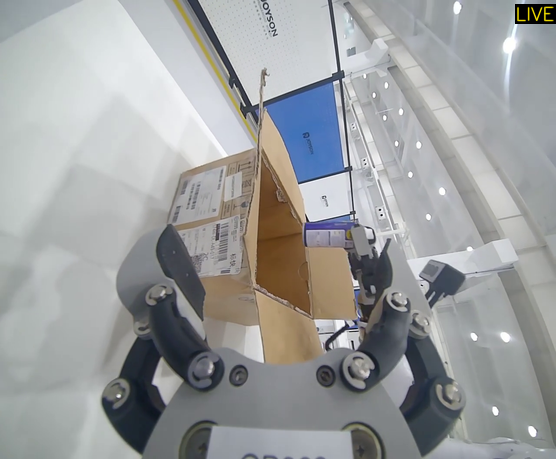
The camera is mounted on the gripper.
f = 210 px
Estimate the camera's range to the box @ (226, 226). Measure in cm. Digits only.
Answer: 28
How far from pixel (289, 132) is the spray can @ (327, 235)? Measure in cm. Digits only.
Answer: 265
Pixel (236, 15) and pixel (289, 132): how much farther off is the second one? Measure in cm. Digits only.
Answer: 104
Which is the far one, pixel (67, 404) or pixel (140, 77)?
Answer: pixel (140, 77)
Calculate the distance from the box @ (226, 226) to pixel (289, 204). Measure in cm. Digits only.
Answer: 23
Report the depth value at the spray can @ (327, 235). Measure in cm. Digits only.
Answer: 34
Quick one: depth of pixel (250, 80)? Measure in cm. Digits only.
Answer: 210
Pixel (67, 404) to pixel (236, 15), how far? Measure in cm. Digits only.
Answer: 244
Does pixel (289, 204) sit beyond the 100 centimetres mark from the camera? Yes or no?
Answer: no
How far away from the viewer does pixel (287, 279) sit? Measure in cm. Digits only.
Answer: 56
